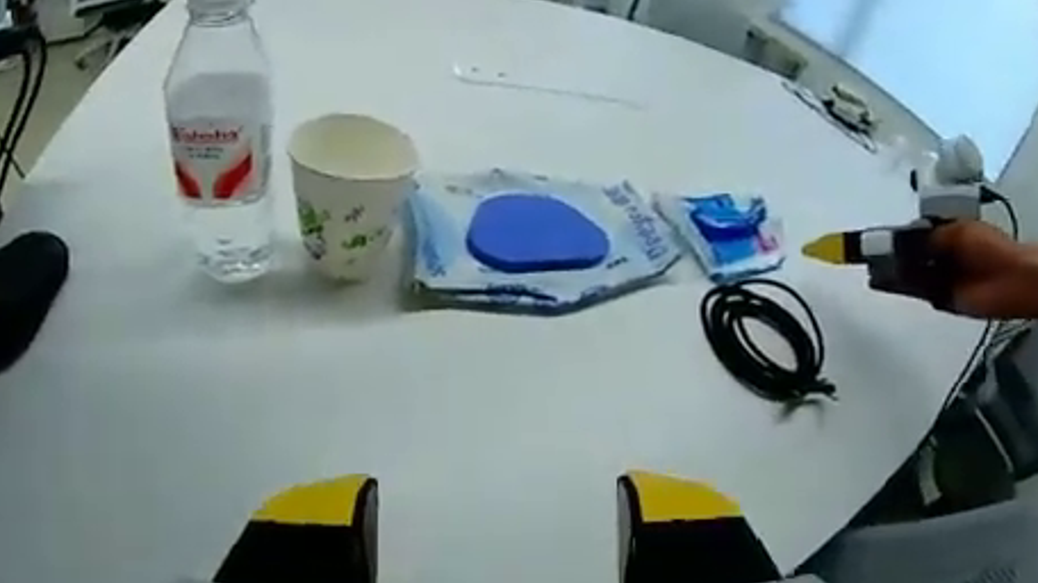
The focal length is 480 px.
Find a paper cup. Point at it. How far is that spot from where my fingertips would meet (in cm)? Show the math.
Where the fingertips would meet: at (490, 455), depth ≈ 12.4 cm
Paper cup: at (353, 194), depth ≈ 22.5 cm
Ahead = object depth - fingertip depth = 22.5 - 12.4 = 10.1 cm
Right of the fingertips ≈ -6.8 cm
Down from the fingertips ≈ -8.7 cm
Straight-line distance = √(ahead² + right² + down²) = √(10.1² + (-6.8)² + (-8.7)²) = 15.0 cm
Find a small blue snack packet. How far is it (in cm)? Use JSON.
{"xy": [725, 233], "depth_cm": 40.1}
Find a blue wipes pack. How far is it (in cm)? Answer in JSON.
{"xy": [538, 233], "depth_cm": 33.5}
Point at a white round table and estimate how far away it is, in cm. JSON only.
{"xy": [508, 433], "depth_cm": 23.3}
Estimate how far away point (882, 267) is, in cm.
31.5
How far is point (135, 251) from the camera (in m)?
0.243
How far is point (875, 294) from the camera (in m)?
0.459
